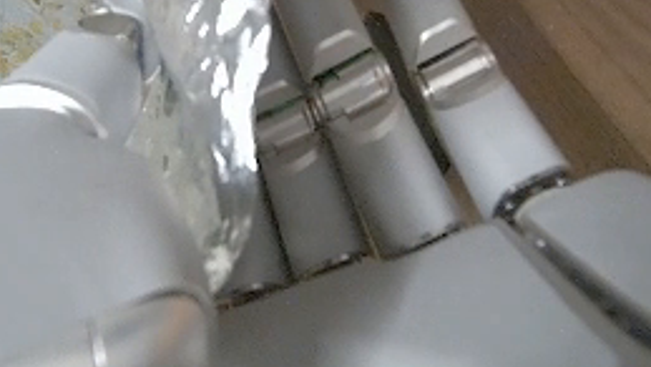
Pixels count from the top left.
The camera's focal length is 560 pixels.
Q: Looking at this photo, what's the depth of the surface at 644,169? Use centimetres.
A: Around 22.3 centimetres.
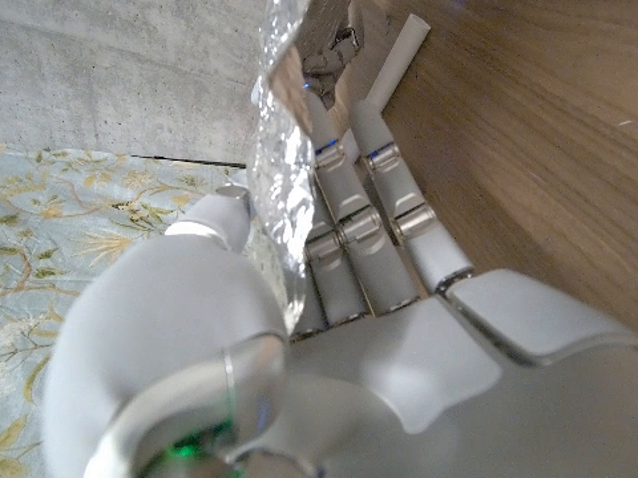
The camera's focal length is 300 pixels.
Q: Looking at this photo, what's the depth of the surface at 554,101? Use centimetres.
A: Around 21.4 centimetres.
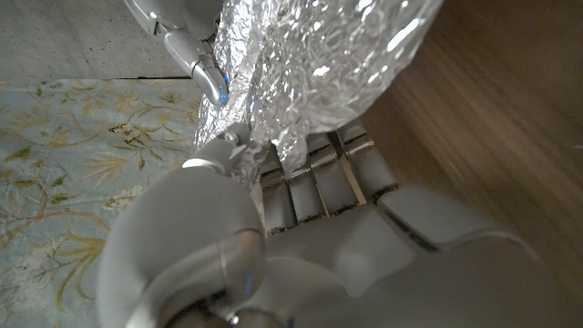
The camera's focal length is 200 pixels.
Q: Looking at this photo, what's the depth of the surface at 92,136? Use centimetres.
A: Around 55.4 centimetres.
